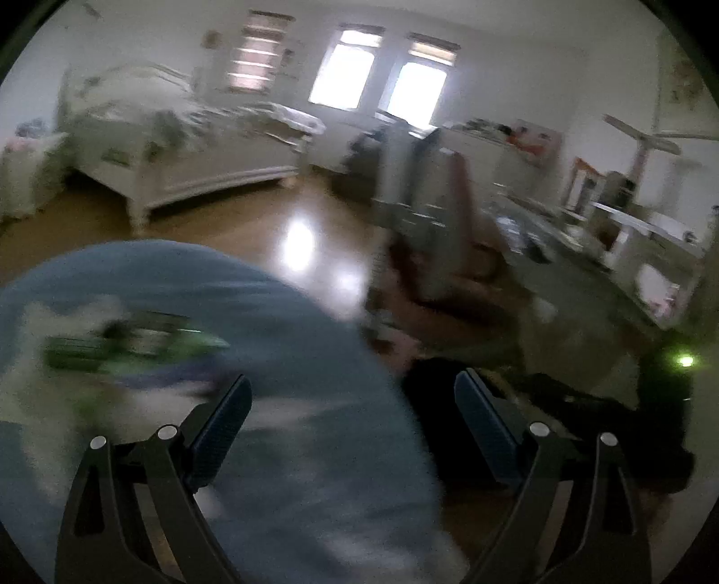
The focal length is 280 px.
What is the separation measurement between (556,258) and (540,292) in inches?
4.79

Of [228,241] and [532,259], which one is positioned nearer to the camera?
[532,259]

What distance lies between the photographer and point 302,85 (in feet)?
9.711

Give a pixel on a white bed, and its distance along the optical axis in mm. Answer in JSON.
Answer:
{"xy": [189, 148], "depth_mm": 1187}

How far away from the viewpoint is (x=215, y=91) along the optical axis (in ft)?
8.645

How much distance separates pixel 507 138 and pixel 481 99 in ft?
2.855

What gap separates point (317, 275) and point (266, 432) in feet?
4.300

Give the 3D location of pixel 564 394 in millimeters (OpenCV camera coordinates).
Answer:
(150, 66, 146)

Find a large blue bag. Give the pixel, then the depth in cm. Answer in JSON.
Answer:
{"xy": [279, 342], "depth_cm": 25.8}

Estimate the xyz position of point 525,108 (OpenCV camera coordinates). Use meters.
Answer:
(1.718, -1.926, 1.860)

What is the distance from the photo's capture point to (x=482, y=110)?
2239mm

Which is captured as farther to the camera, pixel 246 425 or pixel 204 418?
pixel 246 425

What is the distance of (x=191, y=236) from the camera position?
4.521ft

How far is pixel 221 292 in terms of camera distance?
0.282 m

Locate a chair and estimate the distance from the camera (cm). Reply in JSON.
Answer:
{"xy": [427, 202], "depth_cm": 73.2}

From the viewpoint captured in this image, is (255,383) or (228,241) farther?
(228,241)

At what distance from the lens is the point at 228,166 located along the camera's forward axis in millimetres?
1642

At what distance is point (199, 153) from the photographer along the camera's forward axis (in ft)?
4.348

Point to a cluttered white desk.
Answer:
(638,225)

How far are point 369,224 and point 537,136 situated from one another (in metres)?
1.865

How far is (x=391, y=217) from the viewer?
738 millimetres

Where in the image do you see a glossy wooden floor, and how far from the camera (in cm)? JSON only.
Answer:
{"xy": [270, 225], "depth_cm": 176.5}
